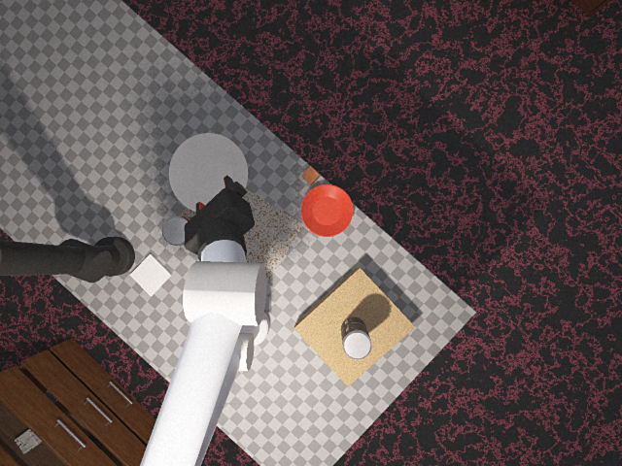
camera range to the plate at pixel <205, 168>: 37.3 in
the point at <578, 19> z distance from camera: 68.2 in
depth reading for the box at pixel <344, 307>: 34.9 in
